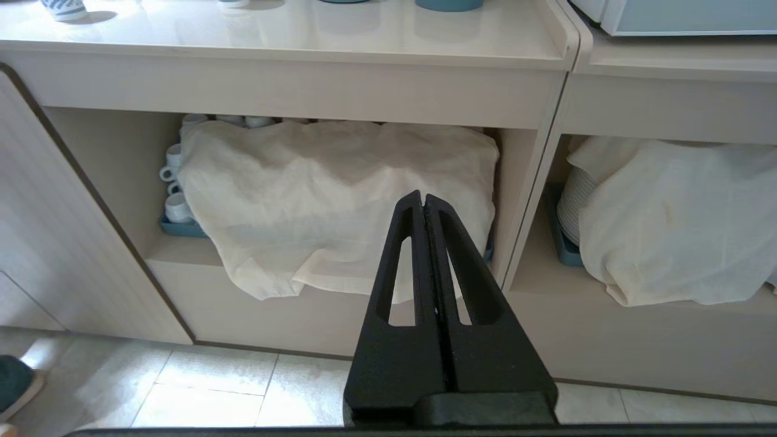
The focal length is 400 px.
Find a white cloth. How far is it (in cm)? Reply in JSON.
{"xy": [295, 187], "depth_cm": 85.2}
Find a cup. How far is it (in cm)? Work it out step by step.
Pixel: (179, 214)
Edges: (170, 195), (182, 223)
Size in the image = sqrt((182 - 170)^2 + (223 - 195)^2) = 30 px
Real size ≈ 7.1 cm
Depth = focal length * real size / size in the image = 400 * 7.1 / 30 = 94.7 cm
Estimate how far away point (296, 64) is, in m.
0.549
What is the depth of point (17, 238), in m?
0.900
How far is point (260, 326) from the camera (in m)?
1.058
